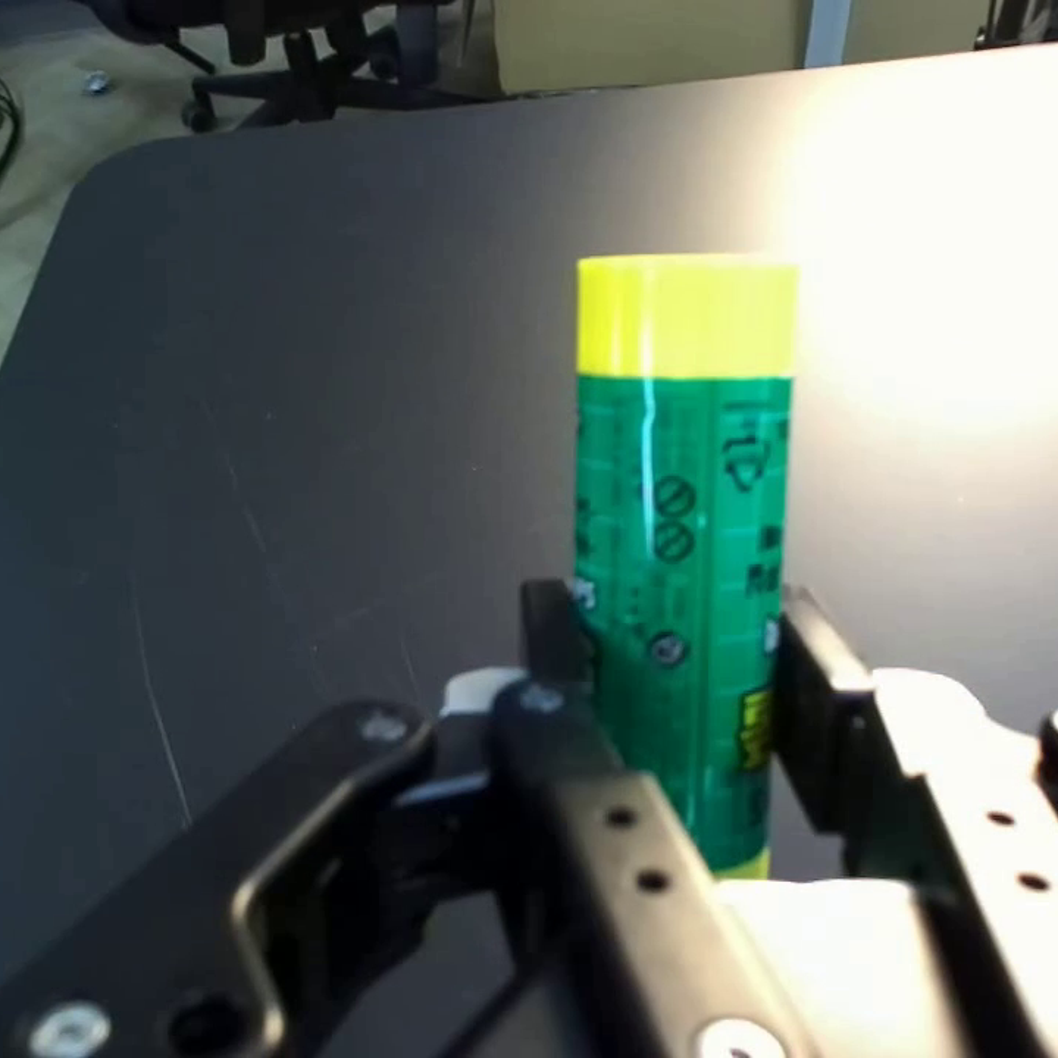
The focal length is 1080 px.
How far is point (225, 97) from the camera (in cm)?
228.0
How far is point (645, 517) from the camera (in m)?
0.14
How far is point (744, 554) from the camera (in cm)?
14.5
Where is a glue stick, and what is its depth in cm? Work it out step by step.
Location: (684, 456)
Edges: (573, 560), (783, 568)
Span in pixels = √((783 - 573)² + (568 - 560)²) = 210 px
Physical span ≈ 2.9 cm
Distance from the camera = focal length × physical span / span in pixels = 1080 × 2.9 / 210 = 14.9 cm
